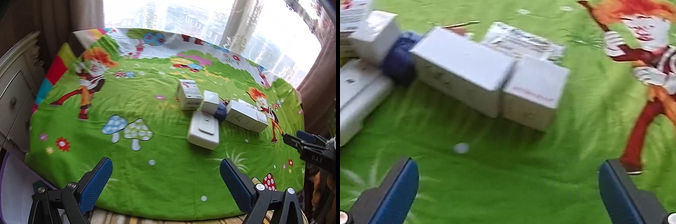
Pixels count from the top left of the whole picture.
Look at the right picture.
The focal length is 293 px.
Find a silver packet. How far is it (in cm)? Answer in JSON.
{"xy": [523, 40], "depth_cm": 26.4}
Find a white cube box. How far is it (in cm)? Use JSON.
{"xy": [536, 90], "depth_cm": 21.6}
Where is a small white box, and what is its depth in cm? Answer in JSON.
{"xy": [377, 37], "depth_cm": 23.8}
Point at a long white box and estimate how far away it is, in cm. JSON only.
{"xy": [462, 66], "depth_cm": 22.5}
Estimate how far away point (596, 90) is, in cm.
26.5
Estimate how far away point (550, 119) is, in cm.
22.2
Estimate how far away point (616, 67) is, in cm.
28.0
